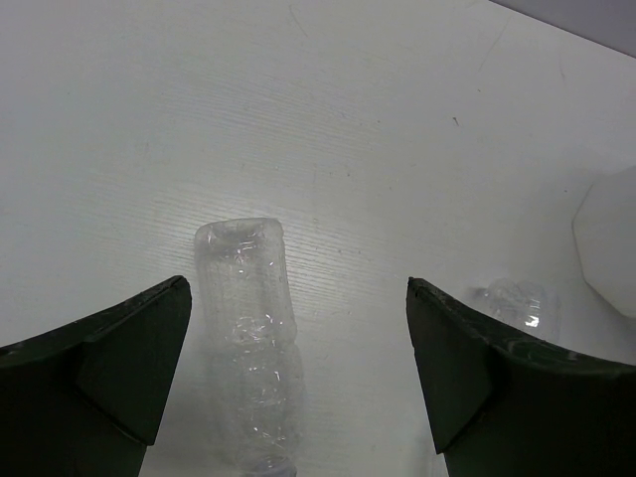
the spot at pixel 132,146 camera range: 0.32 m.
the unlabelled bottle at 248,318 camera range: 0.32 m.
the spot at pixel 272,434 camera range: 0.31 m.
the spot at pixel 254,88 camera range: 0.36 m.
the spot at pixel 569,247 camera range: 0.42 m.
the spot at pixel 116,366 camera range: 0.09 m.
